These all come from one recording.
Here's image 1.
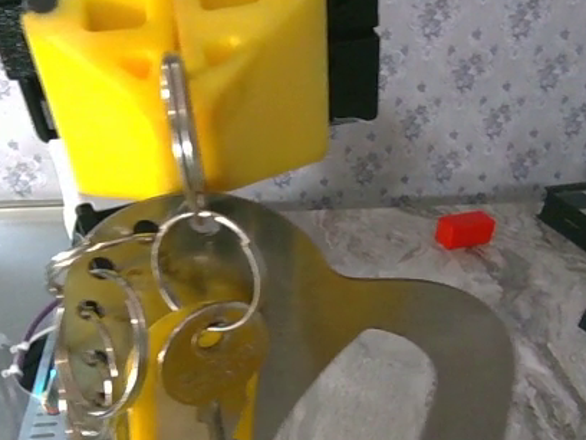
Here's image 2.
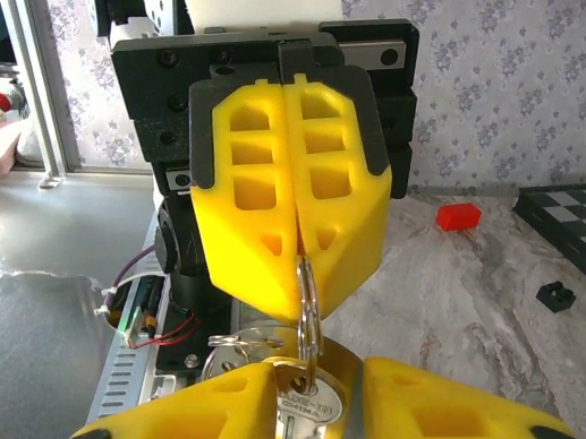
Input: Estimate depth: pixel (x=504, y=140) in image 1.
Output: 0.81 meters
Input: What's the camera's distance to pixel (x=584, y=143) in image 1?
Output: 0.84 meters
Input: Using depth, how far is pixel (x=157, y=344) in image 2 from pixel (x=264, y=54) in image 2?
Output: 0.39 meters
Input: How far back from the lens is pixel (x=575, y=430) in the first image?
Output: 0.45 meters
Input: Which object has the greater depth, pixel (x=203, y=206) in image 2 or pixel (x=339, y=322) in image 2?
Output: pixel (x=339, y=322) in image 2
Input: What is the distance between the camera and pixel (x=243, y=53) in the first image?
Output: 0.08 meters
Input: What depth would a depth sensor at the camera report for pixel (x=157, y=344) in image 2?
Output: 0.46 meters
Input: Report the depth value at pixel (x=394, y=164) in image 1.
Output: 0.80 meters
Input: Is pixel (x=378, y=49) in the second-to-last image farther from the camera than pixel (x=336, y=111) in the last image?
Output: yes
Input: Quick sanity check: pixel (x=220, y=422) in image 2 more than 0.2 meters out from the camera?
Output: no
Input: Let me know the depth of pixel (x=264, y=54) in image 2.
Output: 0.14 meters
